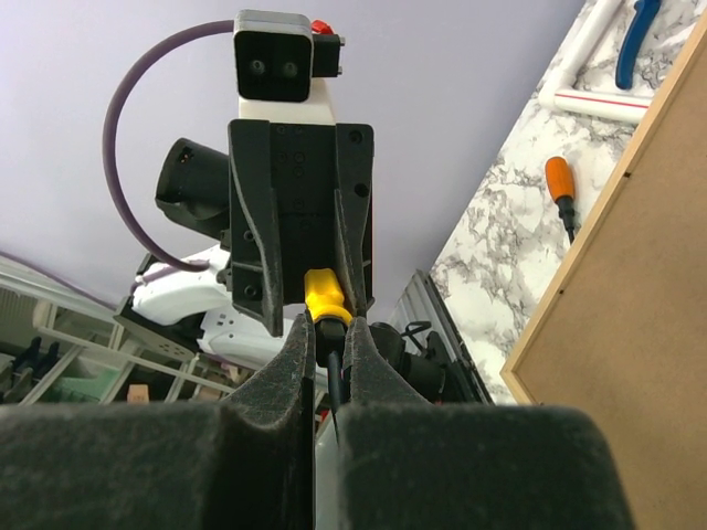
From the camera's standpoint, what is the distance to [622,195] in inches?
15.01

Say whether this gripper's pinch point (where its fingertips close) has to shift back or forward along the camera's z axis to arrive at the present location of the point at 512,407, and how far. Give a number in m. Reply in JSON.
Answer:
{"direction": "back", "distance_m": 0.114}

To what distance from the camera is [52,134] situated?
0.673 metres

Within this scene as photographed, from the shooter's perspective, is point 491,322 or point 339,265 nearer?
point 339,265

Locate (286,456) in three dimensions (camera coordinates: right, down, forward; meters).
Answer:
(-0.008, 0.021, 0.048)

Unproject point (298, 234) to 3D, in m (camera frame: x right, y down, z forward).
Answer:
(-0.033, -0.019, 0.244)

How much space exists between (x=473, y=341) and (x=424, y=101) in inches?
15.91

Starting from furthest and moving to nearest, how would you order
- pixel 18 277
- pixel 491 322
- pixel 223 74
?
pixel 18 277 → pixel 223 74 → pixel 491 322

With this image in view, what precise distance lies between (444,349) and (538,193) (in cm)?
25.3

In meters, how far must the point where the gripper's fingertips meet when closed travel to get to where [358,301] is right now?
0.033

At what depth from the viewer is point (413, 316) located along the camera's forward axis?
2.579 ft

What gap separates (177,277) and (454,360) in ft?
1.226

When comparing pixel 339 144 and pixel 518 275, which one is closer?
pixel 339 144

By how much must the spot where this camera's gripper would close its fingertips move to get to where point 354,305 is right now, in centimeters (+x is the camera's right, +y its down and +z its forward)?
(0.5, -0.4, 3.2)

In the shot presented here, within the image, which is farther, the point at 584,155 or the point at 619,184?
the point at 584,155

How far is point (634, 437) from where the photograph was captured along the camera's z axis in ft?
1.007

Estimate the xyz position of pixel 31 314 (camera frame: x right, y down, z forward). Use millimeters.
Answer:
(-1923, 271, 2524)

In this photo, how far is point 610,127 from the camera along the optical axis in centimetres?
47.4

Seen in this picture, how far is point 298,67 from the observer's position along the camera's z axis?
0.239m

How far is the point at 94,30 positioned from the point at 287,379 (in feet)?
2.420

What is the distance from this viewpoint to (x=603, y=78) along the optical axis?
1.694 ft

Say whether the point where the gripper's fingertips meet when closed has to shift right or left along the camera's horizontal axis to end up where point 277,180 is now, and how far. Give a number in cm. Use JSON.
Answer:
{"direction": "left", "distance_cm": 3.8}

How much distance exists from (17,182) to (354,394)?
851 millimetres

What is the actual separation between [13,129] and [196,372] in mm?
2331

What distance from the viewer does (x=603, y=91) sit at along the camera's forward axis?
0.508 metres

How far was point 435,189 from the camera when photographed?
30.80 inches

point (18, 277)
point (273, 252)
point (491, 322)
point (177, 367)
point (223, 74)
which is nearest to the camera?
point (273, 252)
